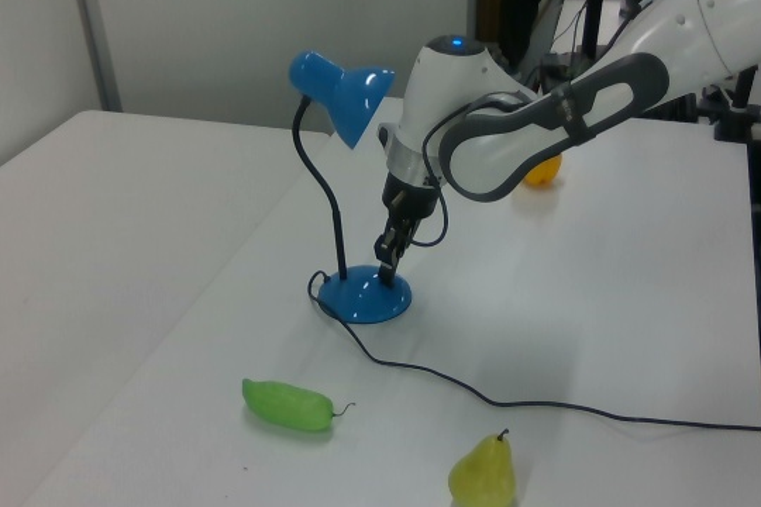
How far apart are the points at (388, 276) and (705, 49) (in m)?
0.518
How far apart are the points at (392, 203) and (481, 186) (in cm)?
19.1
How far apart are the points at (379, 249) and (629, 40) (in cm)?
41.1
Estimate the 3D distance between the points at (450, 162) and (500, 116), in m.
0.075
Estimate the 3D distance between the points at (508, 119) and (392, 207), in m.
0.244
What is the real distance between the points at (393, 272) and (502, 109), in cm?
32.5
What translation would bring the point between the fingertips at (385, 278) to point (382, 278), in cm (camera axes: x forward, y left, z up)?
-1.4, 0.4, -0.1
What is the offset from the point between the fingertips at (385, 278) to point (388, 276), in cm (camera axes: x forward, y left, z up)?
-2.0, -0.3, 0.1
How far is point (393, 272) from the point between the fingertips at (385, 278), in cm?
2.2
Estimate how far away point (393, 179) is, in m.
1.121
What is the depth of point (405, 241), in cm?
117.6
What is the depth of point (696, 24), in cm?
86.0
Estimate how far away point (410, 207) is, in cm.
112.4
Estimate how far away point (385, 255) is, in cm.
115.8
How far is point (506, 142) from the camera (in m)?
0.935
